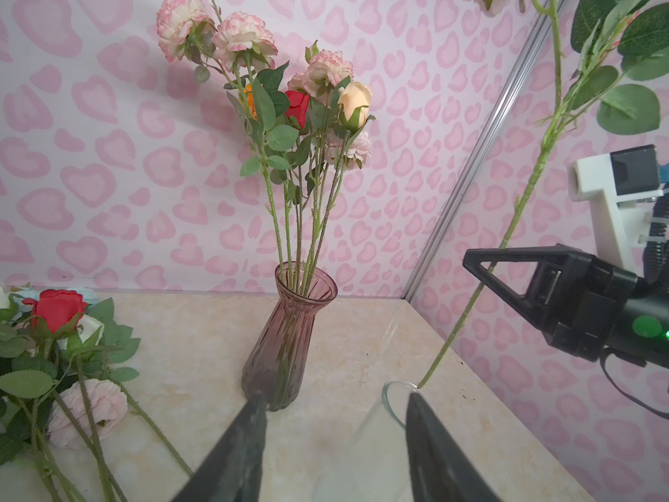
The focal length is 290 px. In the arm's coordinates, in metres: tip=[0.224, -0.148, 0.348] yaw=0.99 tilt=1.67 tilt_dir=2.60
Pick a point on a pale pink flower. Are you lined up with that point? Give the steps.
Pale pink flower: pixel (109, 401)
Where the gripper would land if lowered straight down: below the picture
Offset right in the picture ≈ -0.182 m
Offset up in the picture ≈ 0.206 m
Picture right, in the arm's axes = (cos(yaw), sin(yaw)) = (cos(0.99), sin(0.99)) = (0.549, 0.836)
Picture up, in the arm's axes = (-sin(yaw), cos(yaw)) = (-0.836, 0.549)
Move = offset right * picture right + offset up * picture up = -0.182 * (0.549, 0.836) + 0.206 * (-0.836, 0.549) = (-0.272, -0.039) m
New position = tip + move = (0.224, -0.148) + (-0.272, -0.039) = (-0.048, -0.187) m
Length of the move = sqrt((-0.272)^2 + (-0.039)^2) = 0.275 m
Lined up (within 0.02 m)? 0.275 >= 0.02, so no
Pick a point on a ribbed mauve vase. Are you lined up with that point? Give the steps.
Ribbed mauve vase: pixel (274, 367)
Where the gripper would land if lowered straight down: below the picture
Offset right in the picture ≈ 0.004 m
Offset up in the picture ≈ 0.282 m
Picture right, in the arm's axes = (cos(yaw), sin(yaw)) = (cos(0.99), sin(0.99)) = (0.549, 0.836)
Picture up, in the arm's axes = (-sin(yaw), cos(yaw)) = (-0.836, 0.549)
Move = offset right * picture right + offset up * picture up = 0.004 * (0.549, 0.836) + 0.282 * (-0.836, 0.549) = (-0.234, 0.158) m
New position = tip + move = (0.224, -0.148) + (-0.234, 0.158) = (-0.010, 0.010) m
Length of the move = sqrt((-0.234)^2 + 0.158^2) = 0.282 m
Lined up (within 0.02 m)? 0.282 >= 0.02, so no
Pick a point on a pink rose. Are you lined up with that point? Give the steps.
Pink rose: pixel (240, 34)
Where the gripper would land if lowered straight down: below the picture
Offset right in the picture ≈ -0.161 m
Offset up in the picture ≈ 0.326 m
Picture right, in the arm's axes = (cos(yaw), sin(yaw)) = (cos(0.99), sin(0.99)) = (0.549, 0.836)
Picture up, in the arm's axes = (-sin(yaw), cos(yaw)) = (-0.836, 0.549)
Move = offset right * picture right + offset up * picture up = -0.161 * (0.549, 0.836) + 0.326 * (-0.836, 0.549) = (-0.361, 0.044) m
New position = tip + move = (0.224, -0.148) + (-0.361, 0.044) = (-0.137, -0.104) m
Length of the move = sqrt((-0.361)^2 + 0.044^2) = 0.364 m
Lined up (within 0.02 m)? 0.364 >= 0.02, so no
